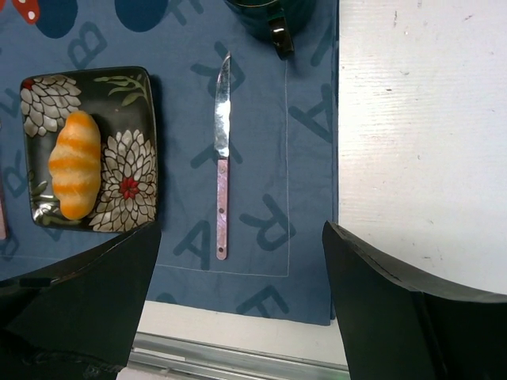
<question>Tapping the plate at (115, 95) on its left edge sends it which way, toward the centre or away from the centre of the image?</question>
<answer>toward the centre</answer>
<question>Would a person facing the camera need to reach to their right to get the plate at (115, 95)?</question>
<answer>yes</answer>
